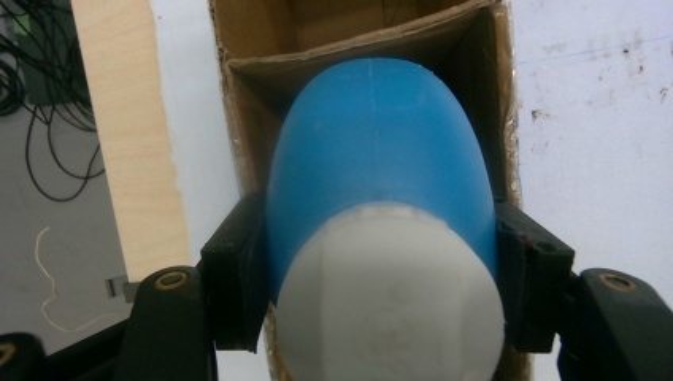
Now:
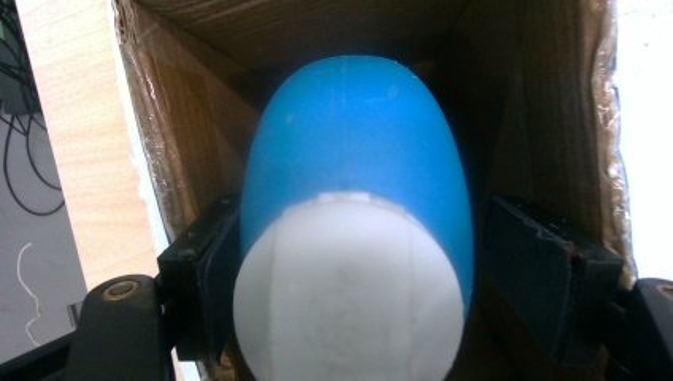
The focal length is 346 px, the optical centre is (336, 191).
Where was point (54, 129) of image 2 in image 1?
[103, 128]
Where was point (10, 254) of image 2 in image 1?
[29, 237]
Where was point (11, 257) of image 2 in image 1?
[30, 240]
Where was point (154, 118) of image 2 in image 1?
[232, 142]
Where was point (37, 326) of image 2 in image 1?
[53, 305]
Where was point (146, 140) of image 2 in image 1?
[227, 156]
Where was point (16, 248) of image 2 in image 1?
[35, 231]
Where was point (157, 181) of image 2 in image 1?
[233, 182]
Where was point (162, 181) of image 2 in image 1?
[235, 182]
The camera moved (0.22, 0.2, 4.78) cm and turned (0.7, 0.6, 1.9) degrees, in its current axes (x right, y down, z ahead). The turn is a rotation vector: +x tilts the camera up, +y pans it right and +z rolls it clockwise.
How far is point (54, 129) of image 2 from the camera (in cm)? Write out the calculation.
Same point in image 1: (103, 128)
Lens distortion: small
With the camera's turn undone = (103, 128) rotated by (-0.7, -0.6, -1.9) degrees = (96, 140)
Shift in x = 96 - 54 = 42 px
Pixels from centre = 96 - 336 = -240 px
Depth = (focal length · move right - pixels from centre · move ahead) / shift = (346 · 0.22 - (-240) · 4.78) / 42 = (76.12 - (-1147.2)) / 42 = 1223.32 / 42 = 29.1 cm
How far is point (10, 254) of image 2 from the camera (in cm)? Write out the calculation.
Same point in image 1: (29, 237)
Lens distortion: small
With the camera's turn undone = (29, 237) rotated by (-0.7, -0.6, -1.9) degrees = (24, 252)
Shift in x = 24 - 10 = 14 px
Pixels from centre = 24 - 336 = -312 px
Depth = (focal length · move right - pixels from centre · move ahead) / shift = (346 · 0.22 - (-312) · 4.78) / 14 = (76.12 - (-1491.36)) / 14 = 1567.48 / 14 = 112.0 cm
